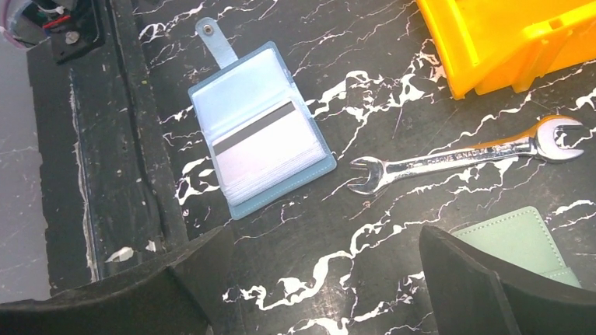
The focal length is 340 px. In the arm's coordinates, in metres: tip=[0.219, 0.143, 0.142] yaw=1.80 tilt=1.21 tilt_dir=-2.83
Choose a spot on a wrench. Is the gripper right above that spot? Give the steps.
Wrench: at (534, 143)
Spot straight below the gripper: (353, 262)
Offset right in the image ≈ 0.146 m
Offset up in the image ≈ 0.084 m
Image right, in the arm's axes = (cos(yaw), sin(yaw)) = (cos(1.80), sin(1.80)) = (-0.227, 0.974)
Image up, in the arm's axes = (-sin(yaw), cos(yaw)) = (-0.974, -0.227)
Move = offset right × image right + offset up × image up = 0.146 × (-0.227, 0.974) + 0.084 × (-0.974, -0.227) = (-0.115, 0.123) m
Goal = tip + move = (0.219, 0.143) + (-0.115, 0.123) = (0.104, 0.266) m
Distance to move = √((-0.115)² + 0.123²) = 0.168 m
Lined up (within 0.02 m)? 0.168 ≥ 0.02, so no
